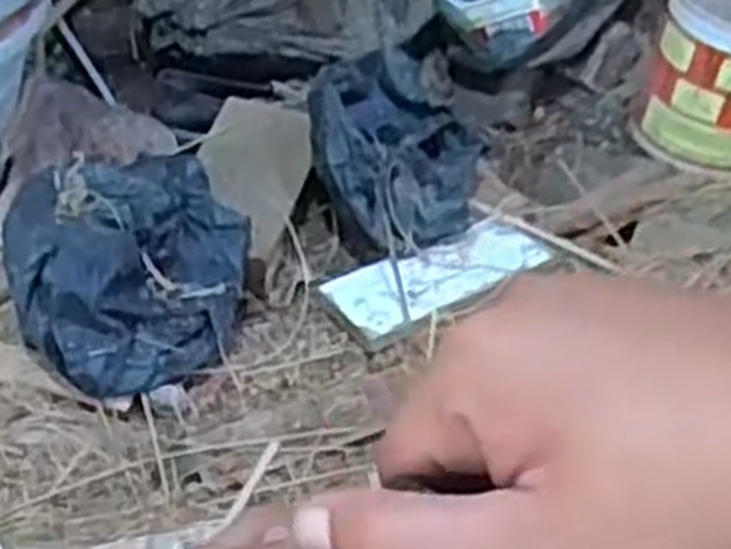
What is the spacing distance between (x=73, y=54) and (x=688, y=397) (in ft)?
4.12

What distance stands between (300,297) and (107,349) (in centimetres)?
21.8

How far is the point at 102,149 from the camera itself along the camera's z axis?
3.905ft

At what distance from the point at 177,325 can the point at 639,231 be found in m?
0.50

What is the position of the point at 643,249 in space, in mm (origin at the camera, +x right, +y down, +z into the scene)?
(269, -22, 1226)

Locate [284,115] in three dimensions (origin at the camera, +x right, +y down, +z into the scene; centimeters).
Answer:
(-9.6, -17.5, 128.4)

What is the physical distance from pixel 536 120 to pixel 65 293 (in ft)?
2.15

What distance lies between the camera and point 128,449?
1.01 meters

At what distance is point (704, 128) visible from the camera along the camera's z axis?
1.32m

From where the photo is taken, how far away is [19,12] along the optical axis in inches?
38.39

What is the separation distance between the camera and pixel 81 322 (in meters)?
1.02

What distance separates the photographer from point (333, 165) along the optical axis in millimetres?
1164

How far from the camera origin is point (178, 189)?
3.589 ft

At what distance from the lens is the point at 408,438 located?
29.0 cm

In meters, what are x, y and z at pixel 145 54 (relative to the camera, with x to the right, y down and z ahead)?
(-0.270, -0.265, 1.379)

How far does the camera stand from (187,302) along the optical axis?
3.571 ft

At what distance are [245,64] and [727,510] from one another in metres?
1.17
